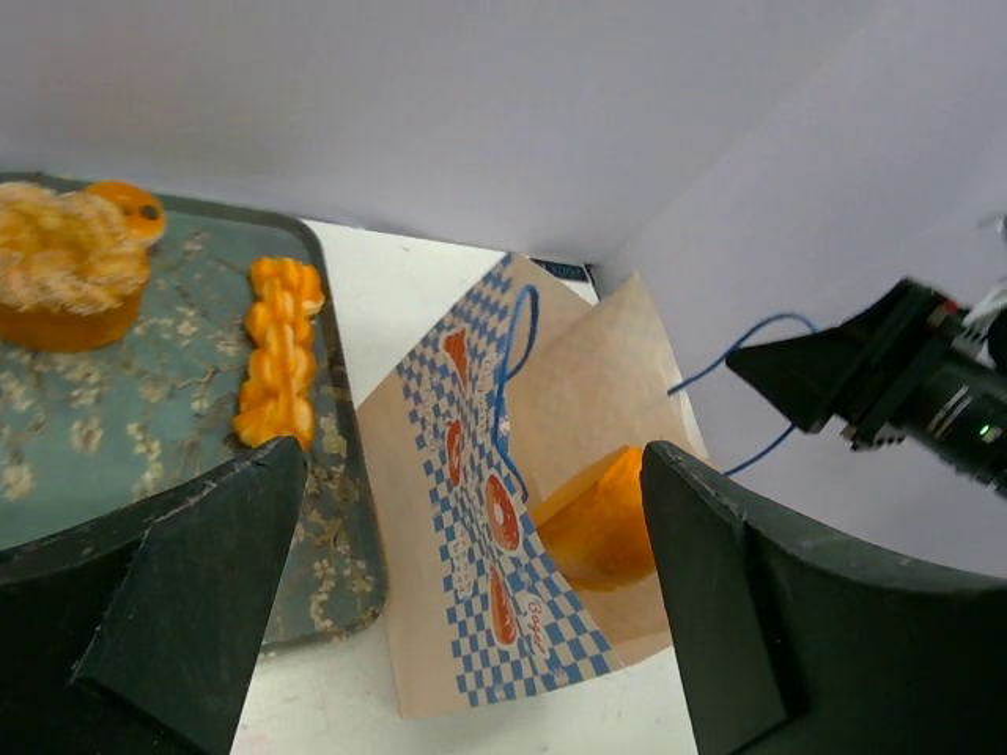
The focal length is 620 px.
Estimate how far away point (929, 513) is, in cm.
64.7
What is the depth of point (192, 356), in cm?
55.4
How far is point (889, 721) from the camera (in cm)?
6.0
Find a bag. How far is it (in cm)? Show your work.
Position in the image: (480, 417)
Edges: (507, 255), (566, 685)
Span in the image = √((566 - 507)² + (685 - 255)²) = 434 px
Actual span ≈ 27.1 cm
Depth = focal length × actual span / span in the image = 620 × 27.1 / 434 = 38.7 cm
